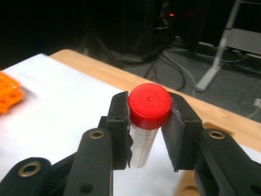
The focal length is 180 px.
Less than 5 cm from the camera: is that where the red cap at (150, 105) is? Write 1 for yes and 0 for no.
0
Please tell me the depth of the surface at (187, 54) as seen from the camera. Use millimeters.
1864 mm.
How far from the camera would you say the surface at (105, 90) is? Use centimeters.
43.1 cm.
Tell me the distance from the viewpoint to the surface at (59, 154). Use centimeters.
30.1 cm.
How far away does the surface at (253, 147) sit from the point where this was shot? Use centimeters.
33.3 cm.
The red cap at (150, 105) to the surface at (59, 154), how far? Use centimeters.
27.7 cm.
